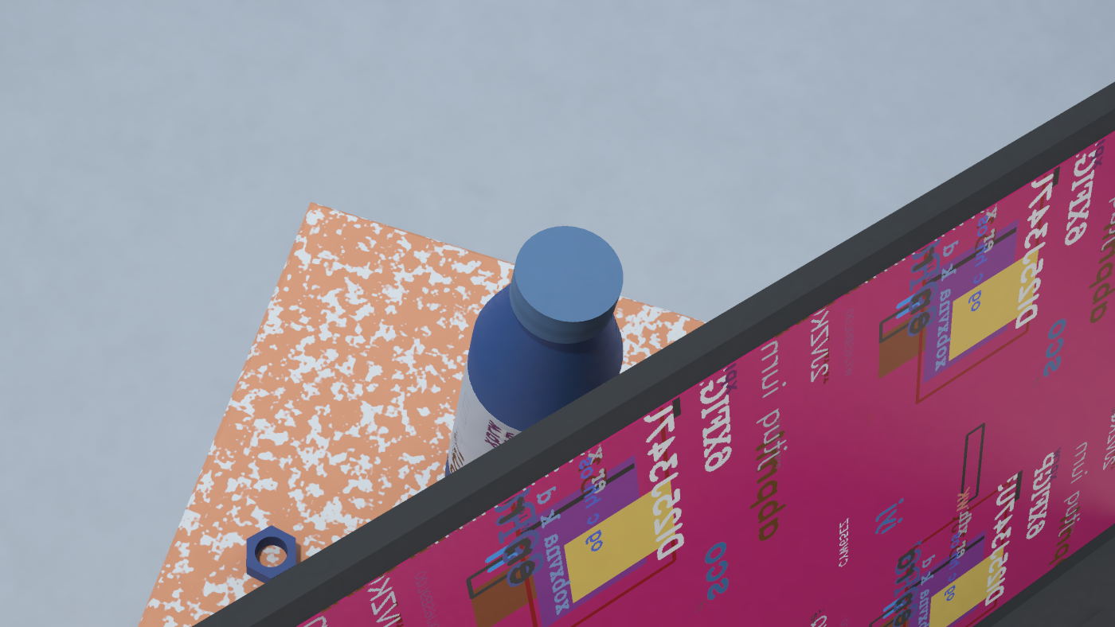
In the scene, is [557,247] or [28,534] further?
[28,534]

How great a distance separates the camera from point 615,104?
183.3cm

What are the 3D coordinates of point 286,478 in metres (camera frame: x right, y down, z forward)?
(-0.092, 0.056, 0.581)

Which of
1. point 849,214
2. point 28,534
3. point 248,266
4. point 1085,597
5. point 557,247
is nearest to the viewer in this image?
point 557,247

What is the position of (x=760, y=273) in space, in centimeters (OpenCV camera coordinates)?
(20.9, -4.1, 175.9)

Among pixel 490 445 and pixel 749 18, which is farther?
pixel 749 18

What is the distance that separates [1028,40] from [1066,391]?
1.524 meters

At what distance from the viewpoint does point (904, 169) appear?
1.845 m

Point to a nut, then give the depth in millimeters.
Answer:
(265, 540), 564 millimeters

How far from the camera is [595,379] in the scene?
1.612 feet

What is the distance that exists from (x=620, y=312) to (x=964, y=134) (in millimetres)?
1334

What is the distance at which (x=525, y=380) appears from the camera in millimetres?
486

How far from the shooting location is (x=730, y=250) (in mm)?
1767

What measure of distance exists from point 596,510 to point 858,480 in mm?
100

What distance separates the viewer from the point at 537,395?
19.25 inches

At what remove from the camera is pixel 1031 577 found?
1.887ft

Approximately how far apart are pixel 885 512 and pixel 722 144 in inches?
53.60

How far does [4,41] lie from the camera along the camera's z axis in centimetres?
176.5
